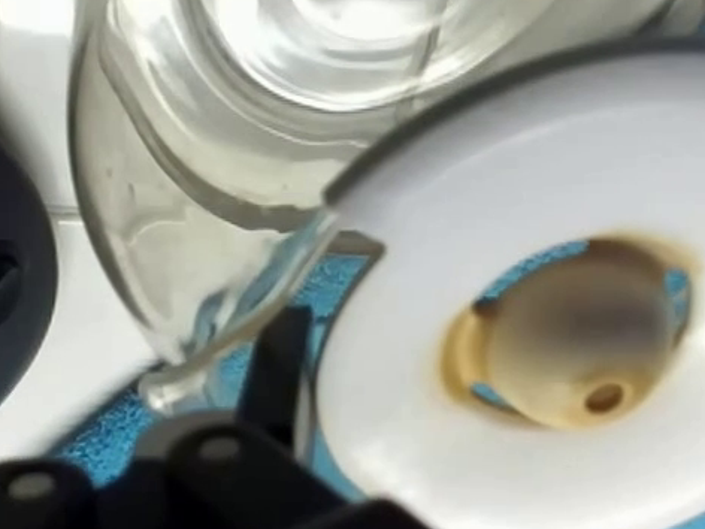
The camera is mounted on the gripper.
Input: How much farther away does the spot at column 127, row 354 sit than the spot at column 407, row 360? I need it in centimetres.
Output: 16.8
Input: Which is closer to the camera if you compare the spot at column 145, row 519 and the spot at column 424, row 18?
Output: spot at column 145, row 519
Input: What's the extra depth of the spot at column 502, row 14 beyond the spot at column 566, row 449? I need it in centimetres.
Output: 9.0
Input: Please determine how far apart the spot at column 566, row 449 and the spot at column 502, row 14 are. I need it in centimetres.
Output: 13.1
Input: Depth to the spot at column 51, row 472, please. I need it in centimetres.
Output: 11.5
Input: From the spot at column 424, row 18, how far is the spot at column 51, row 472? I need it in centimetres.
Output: 18.7
